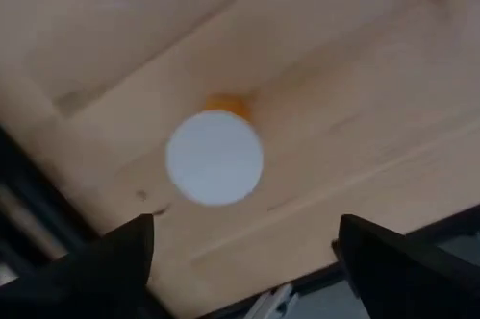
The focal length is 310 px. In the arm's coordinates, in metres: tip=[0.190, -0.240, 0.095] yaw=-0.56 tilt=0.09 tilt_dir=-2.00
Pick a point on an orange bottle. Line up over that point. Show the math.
Orange bottle: at (214, 157)
Where the gripper would land: (244, 180)
Offset right in the picture ~ -0.014 m
Offset up in the picture ~ 0.011 m
Picture right, in the arm's axes = (cos(yaw), sin(yaw)) = (cos(-0.56), sin(-0.56)) = (0.847, -0.531)
Picture up, in the arm's axes = (-sin(yaw), cos(yaw)) = (0.531, 0.847)
Move = offset right * picture right + offset up * picture up = -0.014 * (0.847, -0.531) + 0.011 * (0.531, 0.847) = (-0.006, 0.017) m
Target = tip + move = (0.190, -0.240) + (-0.006, 0.017) = (0.184, -0.223) m
Length of the move = sqrt((-0.006)**2 + 0.017**2) = 0.018 m
Lined up before the move (within 0.02 m)? 0.018 < 0.02, so yes
